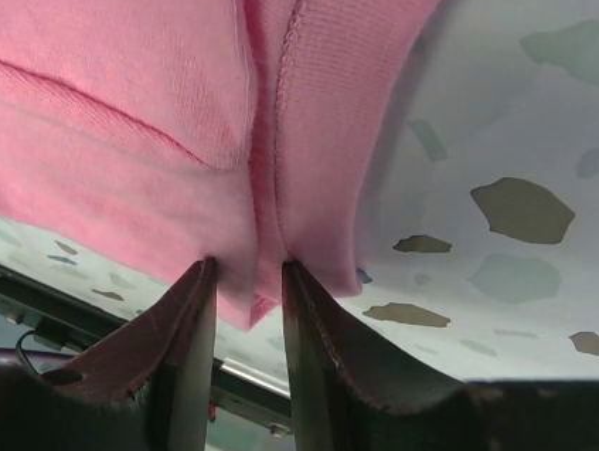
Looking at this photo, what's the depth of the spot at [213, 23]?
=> The spot at [213, 23] sits about 0.078m away.
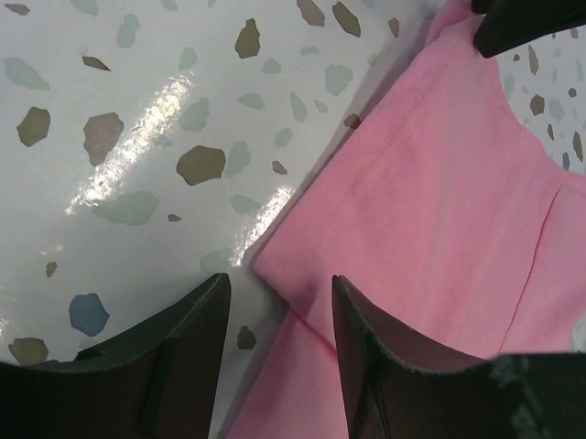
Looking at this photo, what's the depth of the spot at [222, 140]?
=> The spot at [222, 140] sits about 0.154m away.
